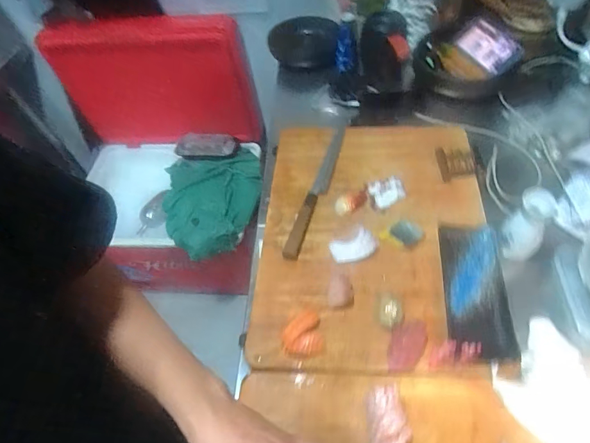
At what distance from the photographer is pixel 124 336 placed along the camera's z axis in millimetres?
396

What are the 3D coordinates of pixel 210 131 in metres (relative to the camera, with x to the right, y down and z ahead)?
(-0.300, -0.321, 1.429)

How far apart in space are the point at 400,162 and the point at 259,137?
0.694 m

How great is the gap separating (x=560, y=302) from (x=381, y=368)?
0.303 meters

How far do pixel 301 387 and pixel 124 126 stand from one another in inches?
53.37

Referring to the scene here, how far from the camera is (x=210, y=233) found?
123.5 cm

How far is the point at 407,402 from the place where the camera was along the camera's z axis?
495 mm

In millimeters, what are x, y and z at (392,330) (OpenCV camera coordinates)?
(136, 152, 537)

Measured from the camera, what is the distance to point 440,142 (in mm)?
742

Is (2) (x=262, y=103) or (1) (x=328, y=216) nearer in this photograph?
(1) (x=328, y=216)

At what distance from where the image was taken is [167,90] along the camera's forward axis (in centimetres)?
137.4

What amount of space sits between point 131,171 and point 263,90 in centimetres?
62.3

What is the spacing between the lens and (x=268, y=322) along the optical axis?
1.913 feet

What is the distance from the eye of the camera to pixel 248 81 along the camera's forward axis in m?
1.196

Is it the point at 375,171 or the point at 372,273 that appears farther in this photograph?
the point at 375,171

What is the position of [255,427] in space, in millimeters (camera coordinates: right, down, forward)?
(-37, 195, 373)

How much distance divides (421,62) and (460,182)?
39.0 centimetres

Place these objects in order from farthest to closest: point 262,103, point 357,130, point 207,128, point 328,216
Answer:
point 207,128
point 262,103
point 357,130
point 328,216

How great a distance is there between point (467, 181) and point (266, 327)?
0.428m

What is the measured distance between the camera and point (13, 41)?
4.094 ft

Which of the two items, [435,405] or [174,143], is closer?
[435,405]

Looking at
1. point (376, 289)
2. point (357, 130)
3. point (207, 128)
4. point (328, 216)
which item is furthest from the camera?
point (207, 128)

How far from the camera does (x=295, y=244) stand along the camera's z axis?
0.651 m
